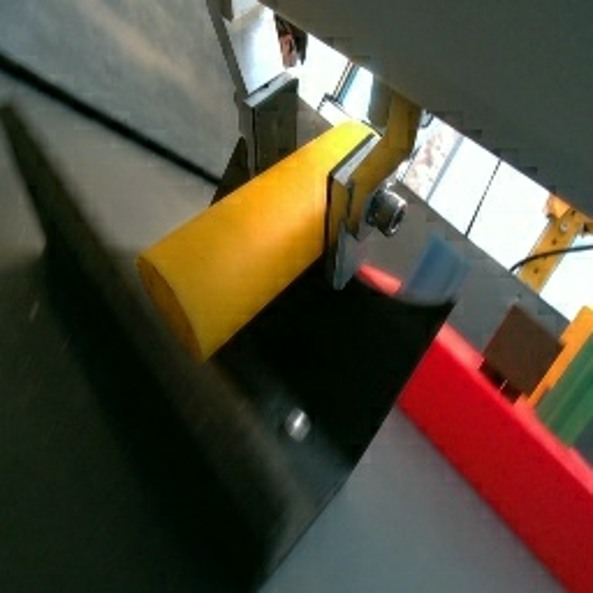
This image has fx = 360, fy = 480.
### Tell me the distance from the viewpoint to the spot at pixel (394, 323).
approximately 0.147m

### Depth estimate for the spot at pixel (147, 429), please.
approximately 0.105m

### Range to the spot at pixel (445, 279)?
approximately 0.302m

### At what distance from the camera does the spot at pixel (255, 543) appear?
approximately 0.093m

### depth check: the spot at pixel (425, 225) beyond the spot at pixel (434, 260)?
yes

